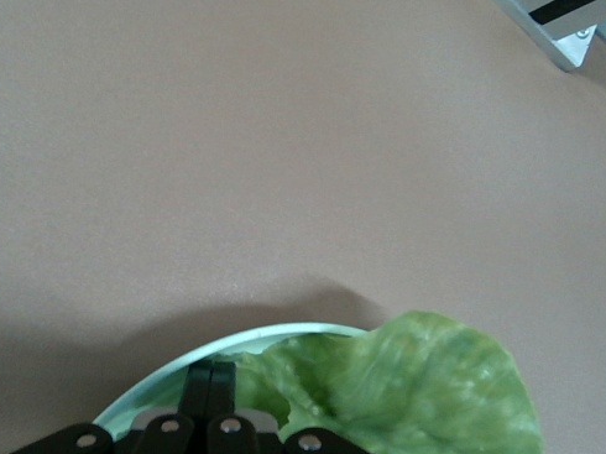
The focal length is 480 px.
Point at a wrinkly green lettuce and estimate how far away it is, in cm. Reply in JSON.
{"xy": [424, 391], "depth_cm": 15.9}
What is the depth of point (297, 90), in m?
0.20
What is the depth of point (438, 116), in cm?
22.7
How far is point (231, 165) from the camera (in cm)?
18.7
